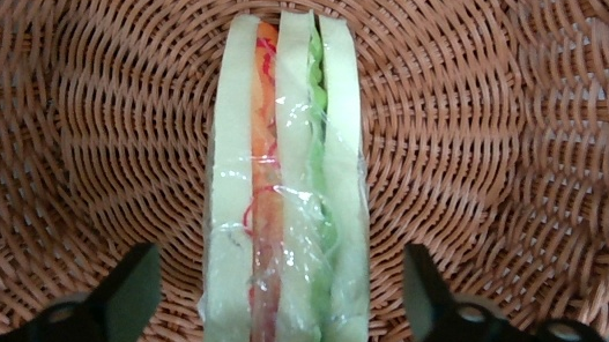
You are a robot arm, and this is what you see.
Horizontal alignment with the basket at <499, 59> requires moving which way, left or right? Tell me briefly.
The basket at <499, 59> lies to the gripper's right.
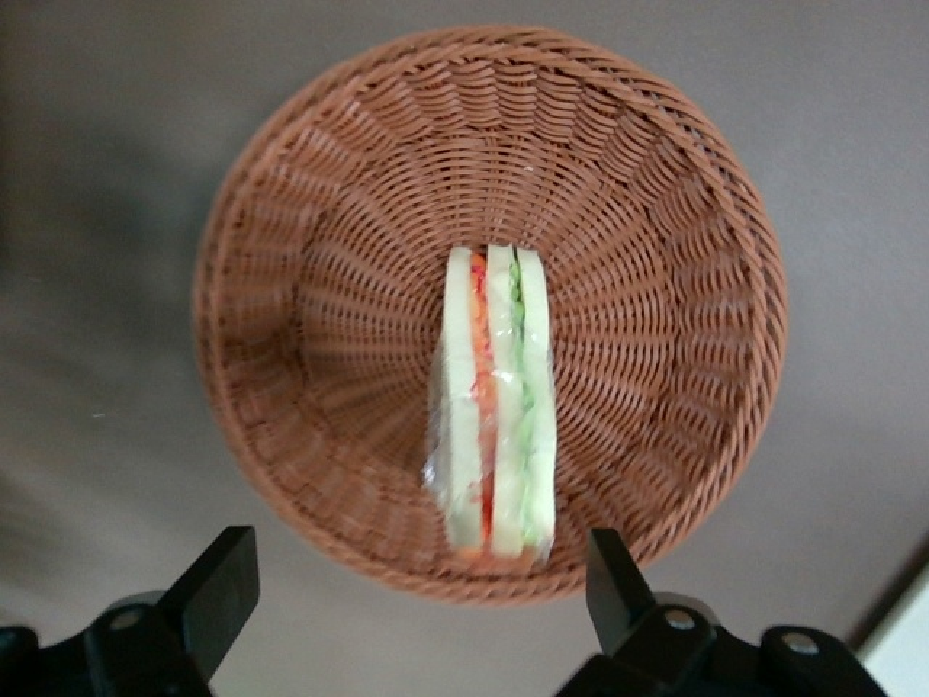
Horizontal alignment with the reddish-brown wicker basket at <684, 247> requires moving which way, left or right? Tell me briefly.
The reddish-brown wicker basket at <684, 247> lies to the gripper's right.
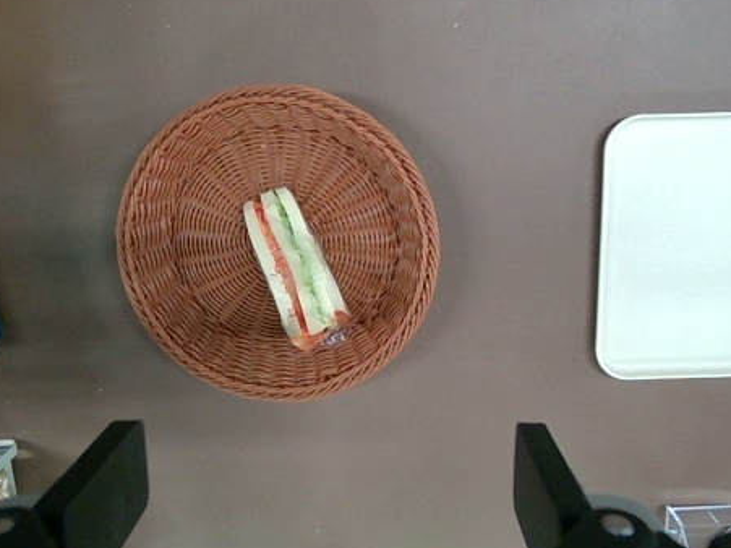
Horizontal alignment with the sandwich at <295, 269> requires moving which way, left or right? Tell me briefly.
The sandwich at <295, 269> lies to the gripper's left.
